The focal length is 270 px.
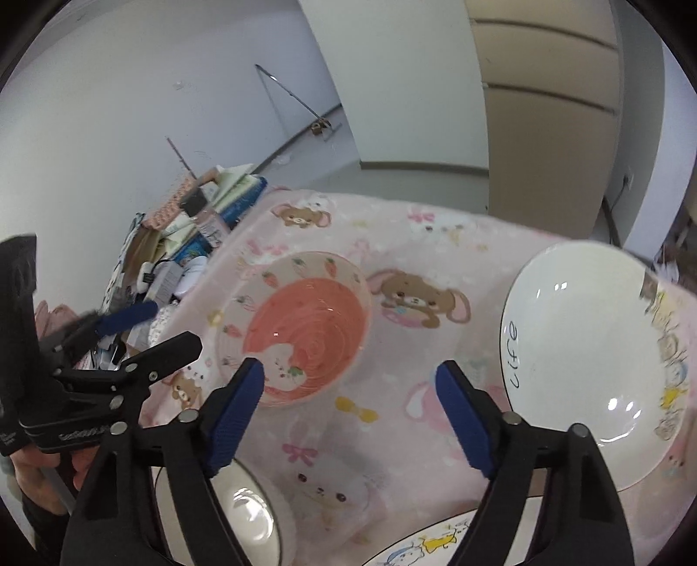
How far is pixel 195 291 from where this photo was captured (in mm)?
286

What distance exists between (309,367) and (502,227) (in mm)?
233

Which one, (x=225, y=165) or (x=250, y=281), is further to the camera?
(x=225, y=165)

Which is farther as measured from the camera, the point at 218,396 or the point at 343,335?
the point at 343,335

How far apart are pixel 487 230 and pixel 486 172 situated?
4.961ft

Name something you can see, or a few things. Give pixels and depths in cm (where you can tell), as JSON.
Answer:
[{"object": "pink carrot-patterned bowl", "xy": [305, 330], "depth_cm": 23.1}, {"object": "large white plate", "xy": [593, 348]}, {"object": "pink cartoon tablecloth", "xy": [435, 244], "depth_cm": 25.5}, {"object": "white bowl", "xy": [249, 513]}]

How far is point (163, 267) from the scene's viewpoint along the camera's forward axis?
32.5cm

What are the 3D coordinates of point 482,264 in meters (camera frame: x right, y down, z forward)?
(0.125, -0.024, 0.226)

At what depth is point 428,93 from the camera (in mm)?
1143

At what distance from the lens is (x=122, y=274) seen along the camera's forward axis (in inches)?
12.43

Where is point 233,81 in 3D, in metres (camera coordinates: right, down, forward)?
(-1.089, -2.014, 1.806)

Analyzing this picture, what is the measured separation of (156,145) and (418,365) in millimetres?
2386

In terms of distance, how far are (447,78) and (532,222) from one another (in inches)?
34.48

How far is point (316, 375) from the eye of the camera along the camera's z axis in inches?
8.13

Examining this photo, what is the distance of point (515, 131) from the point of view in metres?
0.691

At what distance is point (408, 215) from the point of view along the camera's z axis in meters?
0.294

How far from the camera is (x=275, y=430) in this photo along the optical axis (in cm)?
19.3
